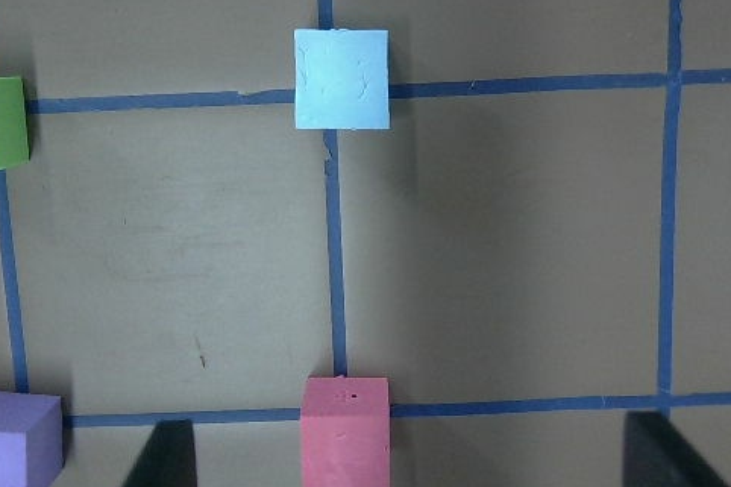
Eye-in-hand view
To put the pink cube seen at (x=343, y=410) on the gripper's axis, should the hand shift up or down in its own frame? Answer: Down.
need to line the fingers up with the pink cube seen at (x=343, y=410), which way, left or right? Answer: Left.
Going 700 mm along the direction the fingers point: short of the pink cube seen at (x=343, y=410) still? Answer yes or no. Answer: No.
